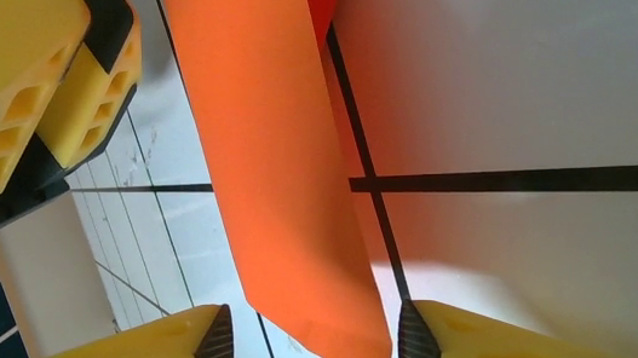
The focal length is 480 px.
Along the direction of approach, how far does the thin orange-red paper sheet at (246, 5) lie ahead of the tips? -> Approximately 2.3 inches.
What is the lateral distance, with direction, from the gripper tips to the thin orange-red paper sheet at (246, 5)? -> Approximately 0.7 inches left.
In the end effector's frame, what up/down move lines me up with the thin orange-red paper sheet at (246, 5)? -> Move the gripper 2.0 inches up.
